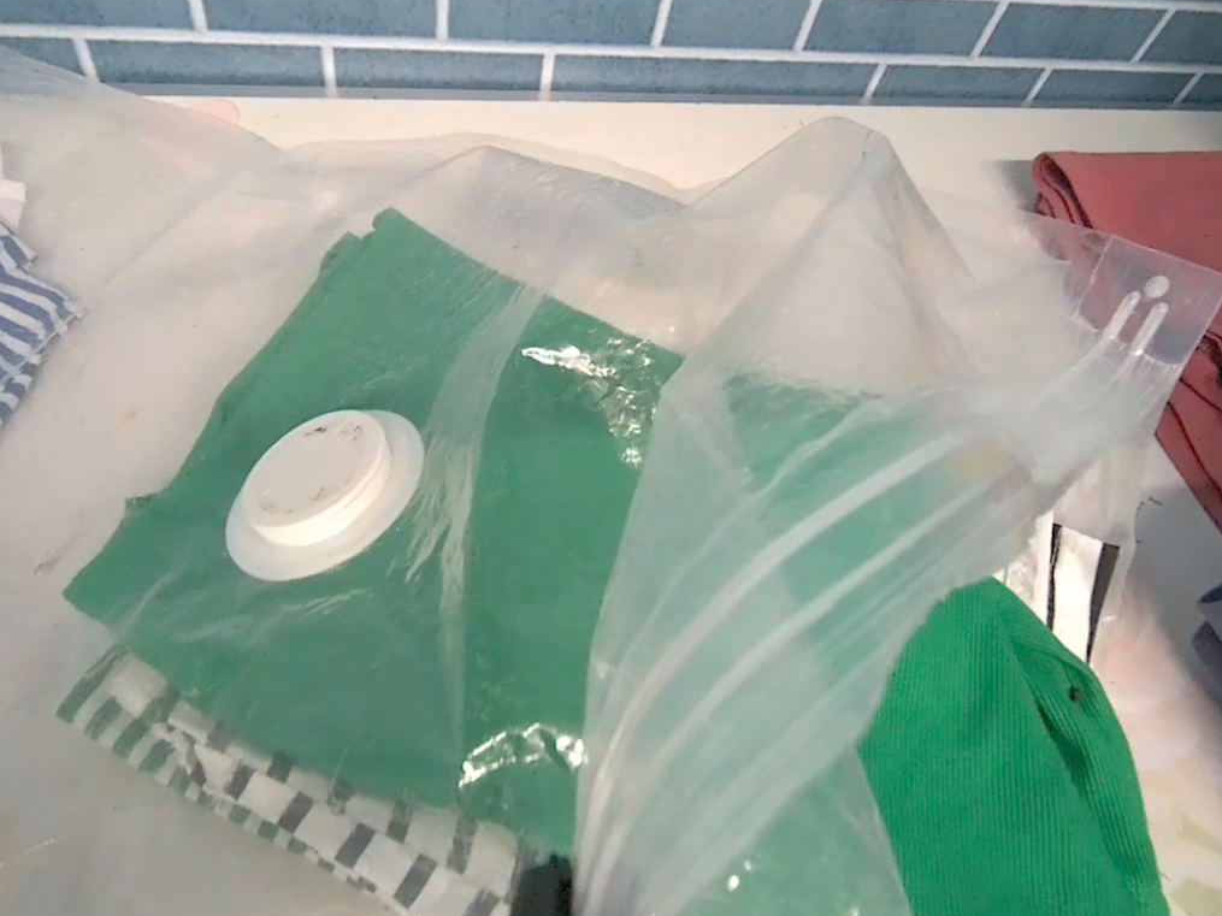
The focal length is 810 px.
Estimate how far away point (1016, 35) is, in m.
0.510
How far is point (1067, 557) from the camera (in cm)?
31.0
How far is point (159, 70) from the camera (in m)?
0.426
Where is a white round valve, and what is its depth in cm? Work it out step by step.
Position in the image: (336, 476)
Edge pixels: (276, 443), (370, 543)
Size in pixels = √((370 − 276)² + (543 − 443)²) = 137 px
Real size ≈ 4.6 cm
Depth = focal length × real size ÷ size in pixels = 810 × 4.6 ÷ 137 = 27.2 cm
